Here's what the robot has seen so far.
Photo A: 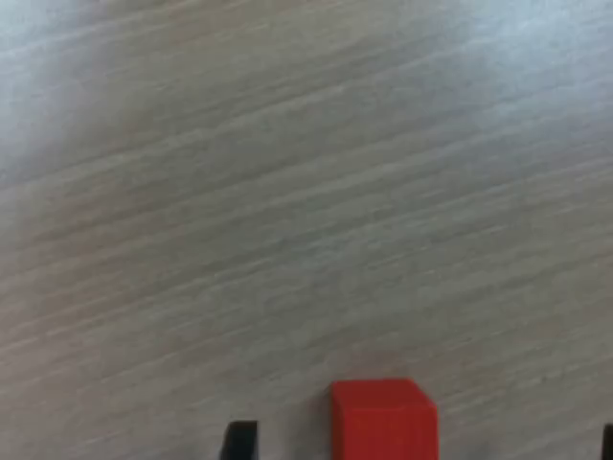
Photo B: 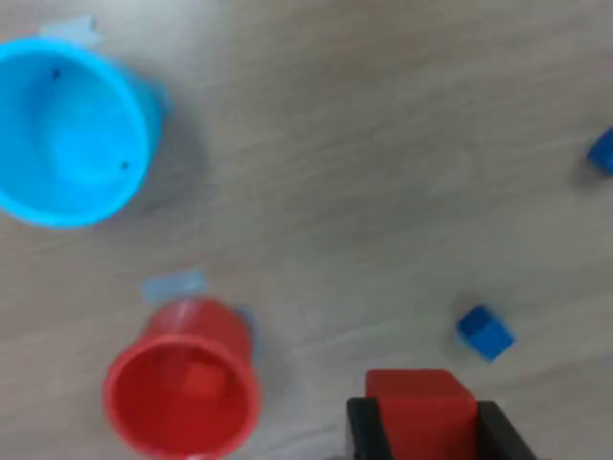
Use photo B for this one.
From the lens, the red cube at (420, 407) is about 0.141m away.
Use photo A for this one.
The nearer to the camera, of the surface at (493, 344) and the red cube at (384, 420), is the red cube at (384, 420).
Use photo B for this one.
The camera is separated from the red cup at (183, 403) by 0.420m.
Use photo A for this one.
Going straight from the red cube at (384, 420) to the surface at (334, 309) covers 0.037m.
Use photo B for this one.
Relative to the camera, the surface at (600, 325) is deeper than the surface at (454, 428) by 0.294m.
